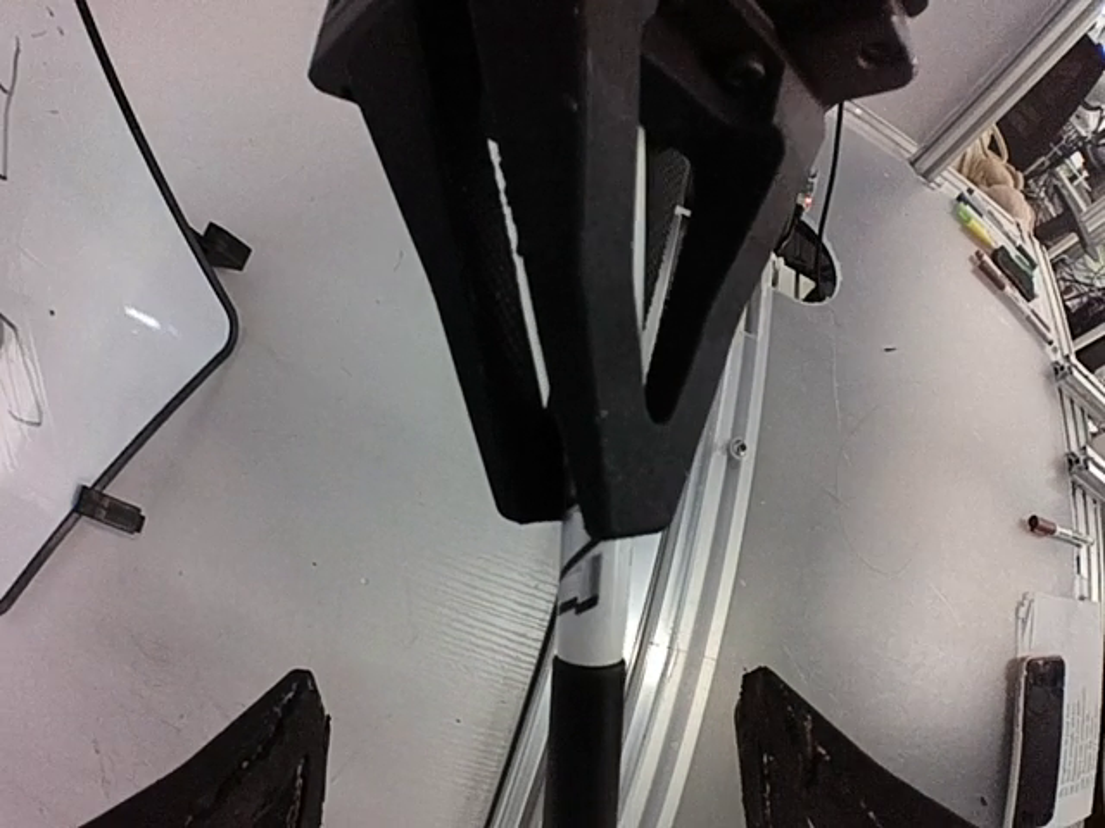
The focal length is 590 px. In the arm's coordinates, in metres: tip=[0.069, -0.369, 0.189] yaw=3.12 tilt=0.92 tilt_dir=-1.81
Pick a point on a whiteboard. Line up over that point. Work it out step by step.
Whiteboard: pixel (113, 311)
Spot straight below the gripper: (539, 700)
Gap right in the picture ≈ -0.171 m
Gap up in the picture ≈ 0.141 m
Picture right, in the arm's axes = (cos(yaw), sin(yaw)) = (cos(3.12), sin(3.12)) = (-1.000, 0.022)
Picture up, in the arm's axes = (-sin(yaw), cos(yaw)) = (-0.022, -1.000)
Move = gap right × picture right + gap up × picture up = -0.171 × (-1.000, 0.022) + 0.141 × (-0.022, -1.000) = (0.168, -0.145) m
Target = tip + move = (0.069, -0.369) + (0.168, -0.145) = (0.237, -0.514) m
Distance to move = √(0.168² + (-0.145)²) = 0.222 m
Already lined up (within 0.02 m)? 0.222 ≥ 0.02, so no
